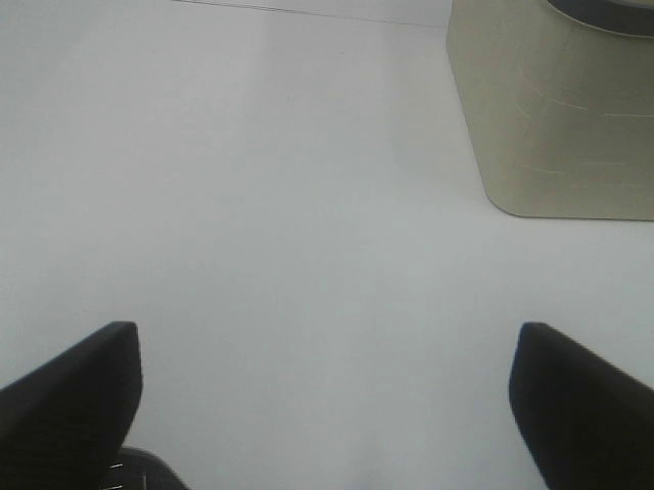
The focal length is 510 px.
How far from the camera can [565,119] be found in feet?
1.237

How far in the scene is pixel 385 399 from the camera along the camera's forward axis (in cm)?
34.7

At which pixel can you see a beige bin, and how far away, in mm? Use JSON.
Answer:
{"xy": [556, 112], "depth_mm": 375}

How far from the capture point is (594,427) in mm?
90

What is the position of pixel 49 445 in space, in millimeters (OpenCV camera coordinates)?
(-44, 35, 82)

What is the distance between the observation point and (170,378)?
1.152ft

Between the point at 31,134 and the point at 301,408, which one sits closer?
the point at 301,408

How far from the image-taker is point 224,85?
568mm

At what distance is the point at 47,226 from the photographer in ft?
1.419

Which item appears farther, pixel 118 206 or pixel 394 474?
pixel 118 206

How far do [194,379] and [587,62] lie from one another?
33.6cm

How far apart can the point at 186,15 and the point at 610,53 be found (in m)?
0.513

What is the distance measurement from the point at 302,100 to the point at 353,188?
14.0cm

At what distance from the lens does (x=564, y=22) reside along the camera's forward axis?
0.330 meters

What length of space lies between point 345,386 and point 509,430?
0.360 ft

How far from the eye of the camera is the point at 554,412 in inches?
4.05

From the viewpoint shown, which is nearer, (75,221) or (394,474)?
(394,474)

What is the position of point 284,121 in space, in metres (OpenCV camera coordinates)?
(-0.044, -0.110, 0.533)
